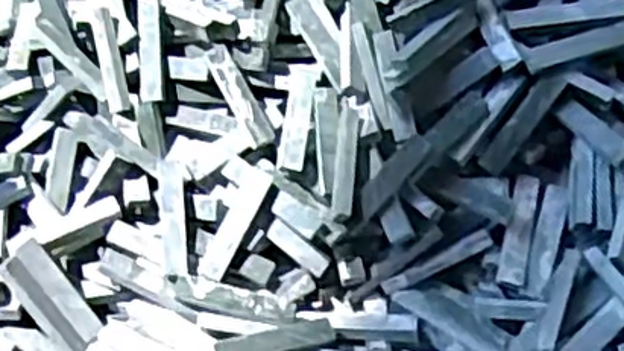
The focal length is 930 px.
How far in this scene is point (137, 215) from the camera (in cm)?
49.7

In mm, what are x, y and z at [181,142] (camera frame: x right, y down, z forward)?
(-72, -18, 513)

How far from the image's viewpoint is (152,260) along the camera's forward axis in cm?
48.3

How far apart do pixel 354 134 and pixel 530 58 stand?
0.336 feet

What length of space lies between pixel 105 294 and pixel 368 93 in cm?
17.9

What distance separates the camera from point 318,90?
0.517 metres

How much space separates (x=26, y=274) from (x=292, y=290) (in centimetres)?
13.7

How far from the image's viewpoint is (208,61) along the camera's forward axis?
20.02 inches

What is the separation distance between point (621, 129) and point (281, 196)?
0.184 meters

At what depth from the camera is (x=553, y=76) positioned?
50.9 cm

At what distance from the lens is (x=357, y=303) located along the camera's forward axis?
0.508 metres

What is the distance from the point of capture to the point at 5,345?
459 mm

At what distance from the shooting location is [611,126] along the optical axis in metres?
0.517

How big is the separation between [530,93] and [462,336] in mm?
134

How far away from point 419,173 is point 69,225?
18.9 centimetres

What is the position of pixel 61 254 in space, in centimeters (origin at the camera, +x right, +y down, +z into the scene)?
(-13.2, 4.2, 48.2)

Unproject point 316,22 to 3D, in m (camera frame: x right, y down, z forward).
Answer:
(0.003, -0.087, 0.528)

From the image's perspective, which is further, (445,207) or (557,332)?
(445,207)

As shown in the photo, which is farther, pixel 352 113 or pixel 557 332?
pixel 352 113

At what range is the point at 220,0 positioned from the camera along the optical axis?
1.730 feet
